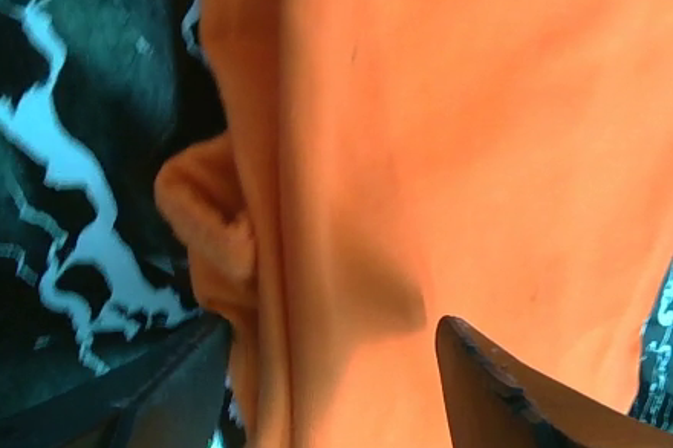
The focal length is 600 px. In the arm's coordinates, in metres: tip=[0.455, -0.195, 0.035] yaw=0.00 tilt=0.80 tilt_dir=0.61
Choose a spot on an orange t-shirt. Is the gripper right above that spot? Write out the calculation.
Orange t-shirt: at (481, 78)
Where the gripper would land: (328, 329)
Error right in the image: about 0.042 m
Error up in the image: about 0.058 m
Image right, in the arm's axes = (cos(yaw), sin(yaw)) = (cos(0.00), sin(0.00)) = (1.000, 0.000)
Image up, in the arm's axes = (-sin(yaw), cos(yaw)) = (0.000, 1.000)
Move = error right * image right + error up * image up = 0.042 * (1.000, 0.000) + 0.058 * (0.000, 1.000) = (0.042, 0.058) m
Target = tip + move = (0.455, -0.195) + (0.042, 0.058) = (0.497, -0.137) m
Length of the move = sqrt(0.042^2 + 0.058^2) = 0.072 m
Lined up (within 0.02 m)? 0.072 >= 0.02, so no
